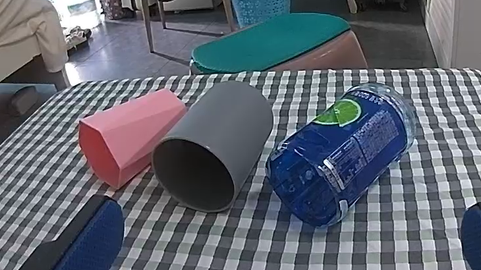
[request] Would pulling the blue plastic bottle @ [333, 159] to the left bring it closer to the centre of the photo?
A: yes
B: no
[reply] A
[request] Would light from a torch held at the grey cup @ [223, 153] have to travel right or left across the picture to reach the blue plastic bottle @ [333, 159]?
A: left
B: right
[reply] B
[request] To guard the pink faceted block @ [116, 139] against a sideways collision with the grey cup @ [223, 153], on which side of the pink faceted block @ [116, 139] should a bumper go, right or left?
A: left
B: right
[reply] B
